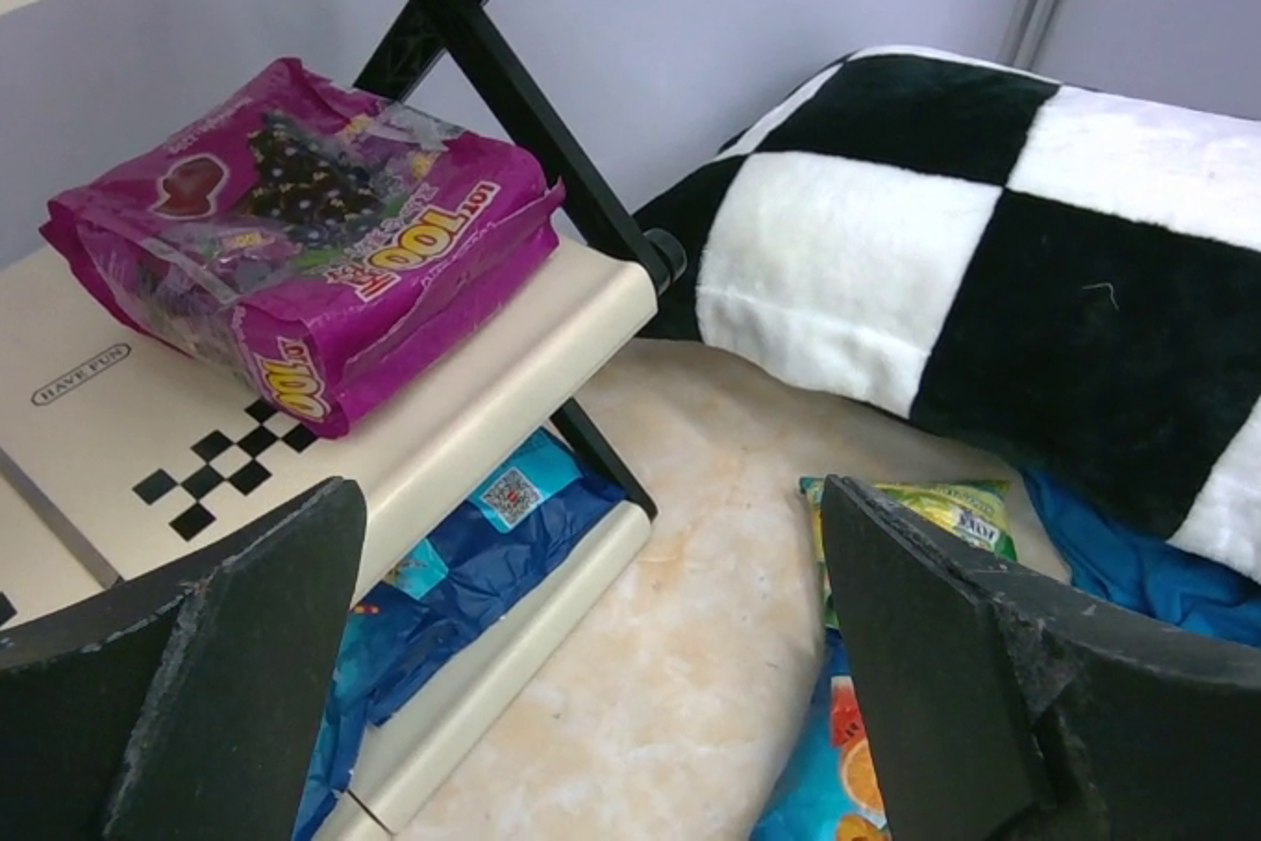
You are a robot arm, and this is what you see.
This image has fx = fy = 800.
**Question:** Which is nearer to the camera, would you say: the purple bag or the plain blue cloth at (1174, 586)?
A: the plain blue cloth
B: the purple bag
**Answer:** B: the purple bag

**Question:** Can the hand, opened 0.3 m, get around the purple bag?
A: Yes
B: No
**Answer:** A: Yes

